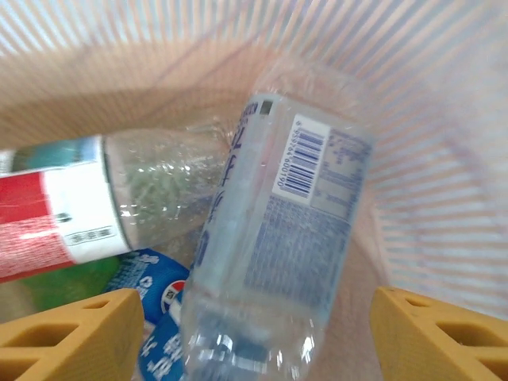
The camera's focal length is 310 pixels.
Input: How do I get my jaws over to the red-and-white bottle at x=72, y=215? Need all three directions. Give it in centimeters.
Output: left: 7.9, up: 0.3 and forward: 4.5
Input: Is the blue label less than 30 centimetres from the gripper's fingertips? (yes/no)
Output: Yes.
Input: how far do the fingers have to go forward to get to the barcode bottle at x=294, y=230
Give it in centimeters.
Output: 2.7
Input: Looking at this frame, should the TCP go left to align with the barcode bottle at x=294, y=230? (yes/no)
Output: No.
